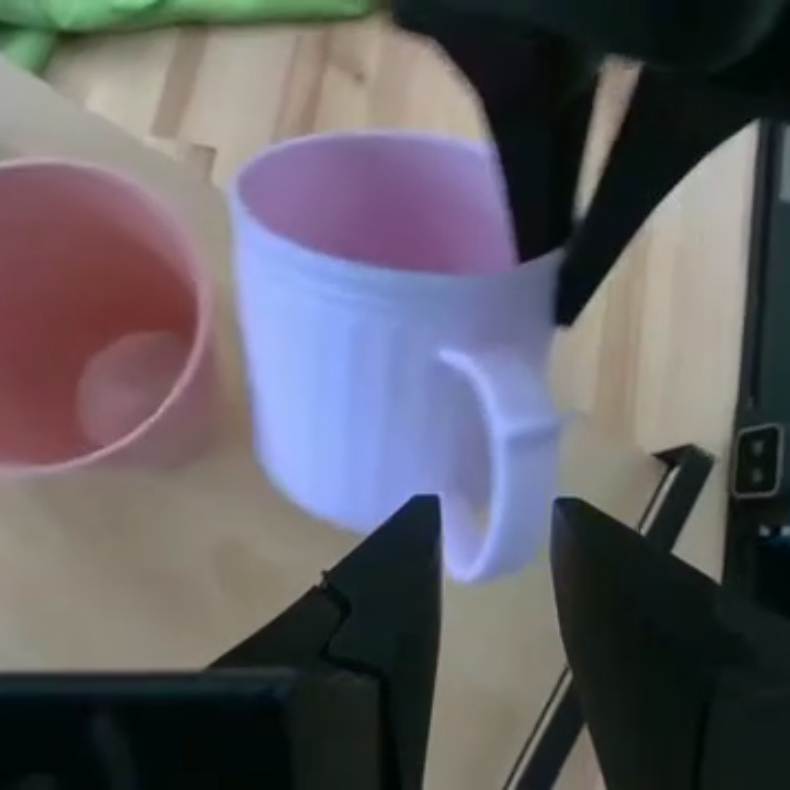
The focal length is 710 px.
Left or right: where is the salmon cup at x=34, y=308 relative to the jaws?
Left, no doubt.
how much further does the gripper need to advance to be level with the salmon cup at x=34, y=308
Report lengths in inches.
4.6in from the fingertips.
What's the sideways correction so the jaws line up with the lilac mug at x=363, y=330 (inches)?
My estimate is 1.0in to the left.
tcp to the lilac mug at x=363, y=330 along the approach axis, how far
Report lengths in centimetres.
About 5.0cm.
